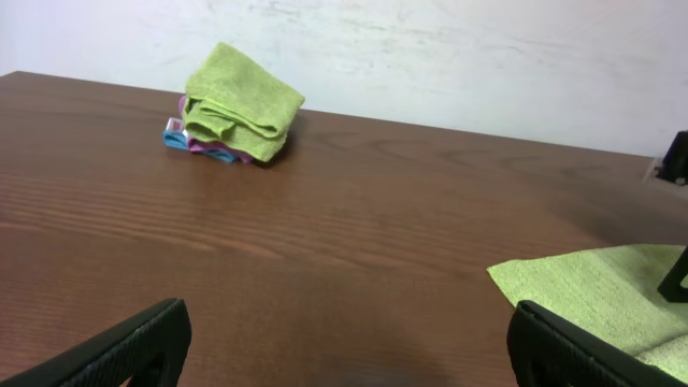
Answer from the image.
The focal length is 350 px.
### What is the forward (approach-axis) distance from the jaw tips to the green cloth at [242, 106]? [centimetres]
Roughly 34 centimetres

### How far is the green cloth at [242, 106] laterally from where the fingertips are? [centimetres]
Left 12 centimetres

